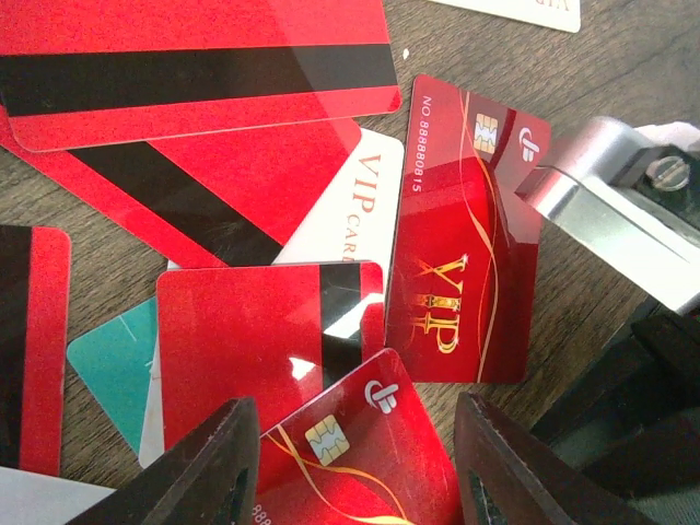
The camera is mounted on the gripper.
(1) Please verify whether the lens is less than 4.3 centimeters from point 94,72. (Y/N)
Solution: N
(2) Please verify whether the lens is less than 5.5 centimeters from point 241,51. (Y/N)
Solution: N
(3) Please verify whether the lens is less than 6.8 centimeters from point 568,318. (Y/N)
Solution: N
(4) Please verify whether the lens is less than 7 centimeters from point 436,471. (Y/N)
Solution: N
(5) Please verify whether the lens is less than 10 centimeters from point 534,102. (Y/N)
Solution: N
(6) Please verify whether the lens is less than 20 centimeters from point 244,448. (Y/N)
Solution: Y
